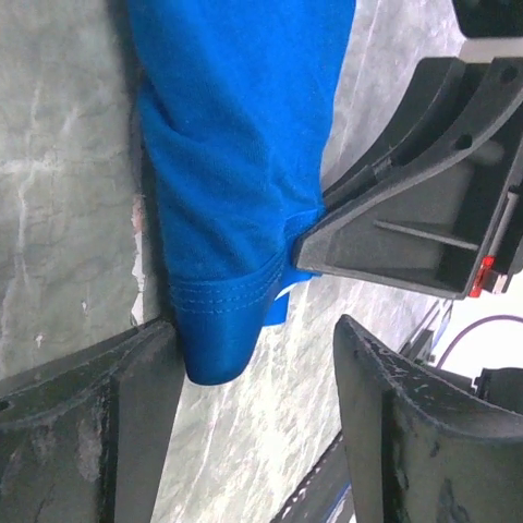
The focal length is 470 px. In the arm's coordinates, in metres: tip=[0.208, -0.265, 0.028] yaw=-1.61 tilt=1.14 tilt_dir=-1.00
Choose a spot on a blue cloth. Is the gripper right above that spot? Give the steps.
Blue cloth: pixel (243, 59)
Spot straight below the gripper: (252, 319)
Error right in the picture ~ -0.010 m
Error up in the picture ~ 0.076 m
Picture right, in the arm's axes = (cos(yaw), sin(yaw)) = (cos(-1.61), sin(-1.61)) = (-0.039, -0.999)
Picture up, in the arm's axes = (-sin(yaw), cos(yaw)) = (0.999, -0.039)
Move = error right * picture right + error up * picture up = -0.010 * (-0.039, -0.999) + 0.076 * (0.999, -0.039) = (0.076, 0.007) m
Goal = tip + move = (0.208, -0.265) + (0.076, 0.007) = (0.284, -0.258) m
Length of the move = sqrt(0.076**2 + 0.007**2) = 0.076 m
Lined up (within 0.02 m)? 0.076 >= 0.02, so no
